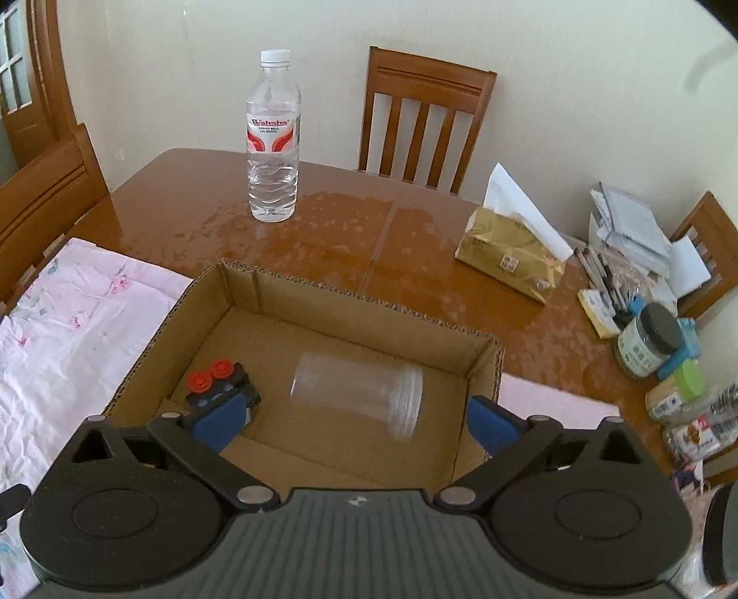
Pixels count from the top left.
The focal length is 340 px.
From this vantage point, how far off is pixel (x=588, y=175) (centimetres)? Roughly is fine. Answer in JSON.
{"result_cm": 92}
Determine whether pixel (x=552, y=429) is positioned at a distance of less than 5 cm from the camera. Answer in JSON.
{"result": false}
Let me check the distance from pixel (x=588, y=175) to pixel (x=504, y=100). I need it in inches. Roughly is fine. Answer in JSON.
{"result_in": 15}
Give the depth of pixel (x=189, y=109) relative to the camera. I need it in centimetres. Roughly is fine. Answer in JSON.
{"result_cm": 109}
